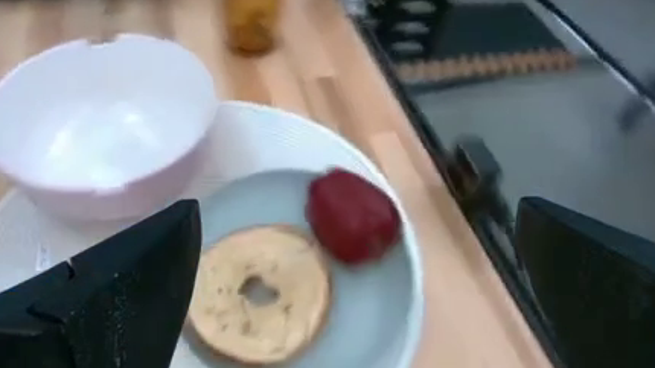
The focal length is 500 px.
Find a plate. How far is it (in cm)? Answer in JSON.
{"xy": [261, 140], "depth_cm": 50.8}
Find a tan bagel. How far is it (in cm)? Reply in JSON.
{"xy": [265, 259], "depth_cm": 38.6}
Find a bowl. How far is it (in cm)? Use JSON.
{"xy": [99, 113], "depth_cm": 46.1}
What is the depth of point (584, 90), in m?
2.064
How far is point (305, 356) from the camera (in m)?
0.357
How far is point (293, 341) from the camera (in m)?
0.346
